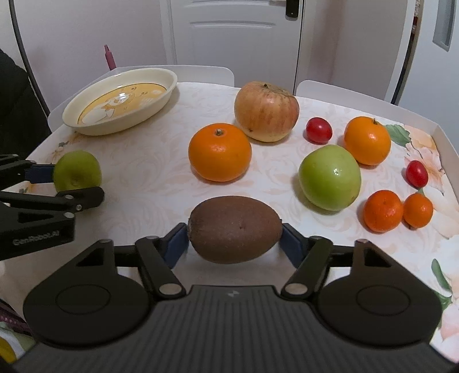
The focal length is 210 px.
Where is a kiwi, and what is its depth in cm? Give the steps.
Location: (230, 229)
Edge pixels: (188, 232), (281, 226)
Apparent span = sqrt((281 - 188)^2 + (232 - 226)^2) = 93 px
True span: about 5.6 cm
Depth = focal length * true span / apparent span = 210 * 5.6 / 93 = 12.6 cm
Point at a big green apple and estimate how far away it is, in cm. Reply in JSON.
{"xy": [329, 174], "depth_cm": 15.3}
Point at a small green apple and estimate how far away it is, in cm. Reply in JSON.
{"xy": [77, 170], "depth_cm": 15.2}
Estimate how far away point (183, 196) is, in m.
0.192
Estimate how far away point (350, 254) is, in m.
0.081
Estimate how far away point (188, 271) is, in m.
0.145
